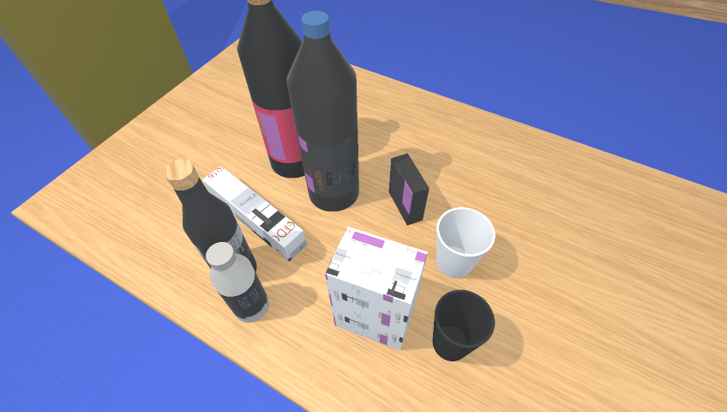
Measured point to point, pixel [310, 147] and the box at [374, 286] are nine inches apart.
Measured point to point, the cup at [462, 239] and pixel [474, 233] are one inch apart.
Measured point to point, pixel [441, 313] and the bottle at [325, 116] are eleven inches apart.
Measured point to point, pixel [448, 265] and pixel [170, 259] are seventeen inches apart.
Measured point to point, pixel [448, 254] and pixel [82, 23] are sixty-five inches apart.
